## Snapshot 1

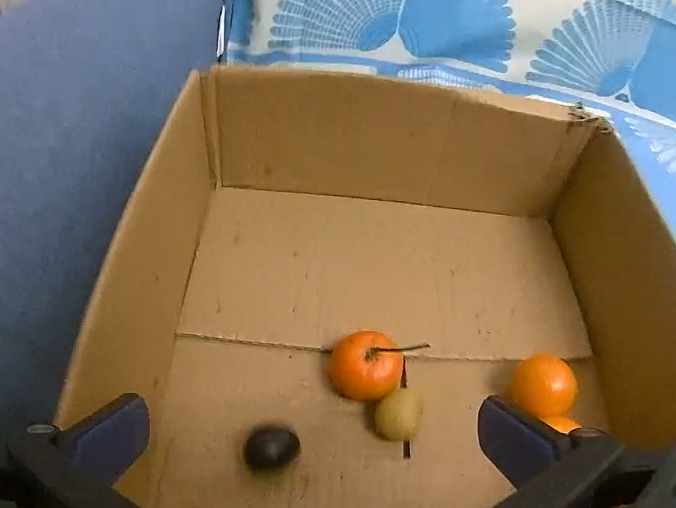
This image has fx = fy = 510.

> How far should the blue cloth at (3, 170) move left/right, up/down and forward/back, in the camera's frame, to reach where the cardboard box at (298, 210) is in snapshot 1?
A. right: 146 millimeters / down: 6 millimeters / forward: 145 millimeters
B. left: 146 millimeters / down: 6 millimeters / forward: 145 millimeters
A
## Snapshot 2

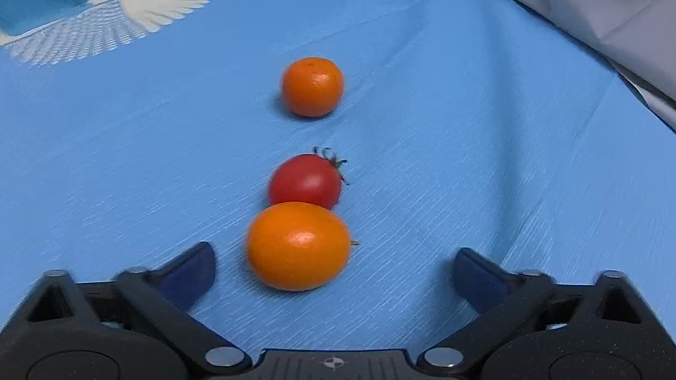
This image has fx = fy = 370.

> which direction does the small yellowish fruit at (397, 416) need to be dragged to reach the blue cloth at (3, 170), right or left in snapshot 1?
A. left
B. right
A
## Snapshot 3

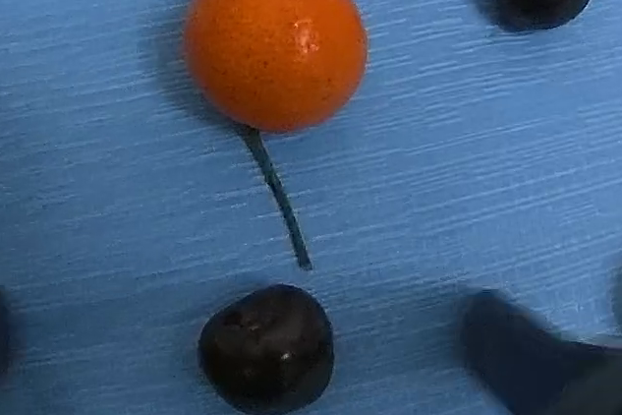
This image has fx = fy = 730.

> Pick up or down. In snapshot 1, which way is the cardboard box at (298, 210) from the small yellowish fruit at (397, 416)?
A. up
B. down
A
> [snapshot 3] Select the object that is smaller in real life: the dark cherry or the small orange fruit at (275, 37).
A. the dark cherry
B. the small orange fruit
A
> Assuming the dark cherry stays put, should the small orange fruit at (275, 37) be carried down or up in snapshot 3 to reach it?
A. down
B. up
A
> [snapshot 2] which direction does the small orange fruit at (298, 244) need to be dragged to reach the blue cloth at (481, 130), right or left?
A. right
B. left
A
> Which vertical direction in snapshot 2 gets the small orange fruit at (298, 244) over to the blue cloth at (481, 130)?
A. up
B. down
A
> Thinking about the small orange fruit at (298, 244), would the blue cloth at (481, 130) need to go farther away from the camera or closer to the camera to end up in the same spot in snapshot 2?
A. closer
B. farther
A
